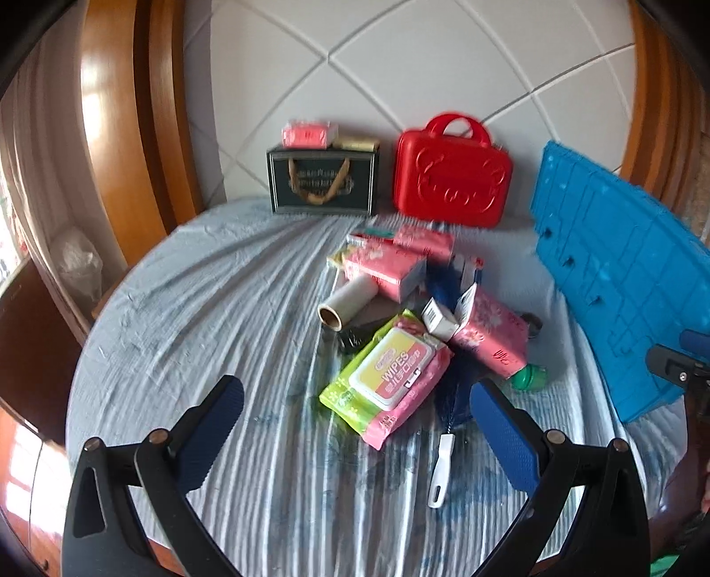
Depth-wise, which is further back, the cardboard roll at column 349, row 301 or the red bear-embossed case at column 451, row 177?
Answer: the red bear-embossed case
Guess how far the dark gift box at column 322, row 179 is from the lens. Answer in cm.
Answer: roughly 61.4 cm
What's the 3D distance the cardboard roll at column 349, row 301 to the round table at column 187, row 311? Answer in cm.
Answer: roughly 29.3 cm
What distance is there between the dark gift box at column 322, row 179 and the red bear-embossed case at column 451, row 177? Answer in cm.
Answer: roughly 30.8 cm
